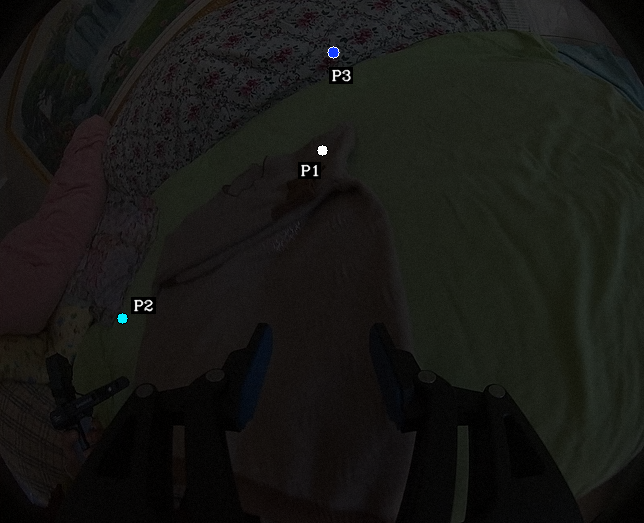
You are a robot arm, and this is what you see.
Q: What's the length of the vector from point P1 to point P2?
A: I get 0.650 m.
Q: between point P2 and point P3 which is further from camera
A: Point P2.
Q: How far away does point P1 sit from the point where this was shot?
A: 0.348 m from the camera.
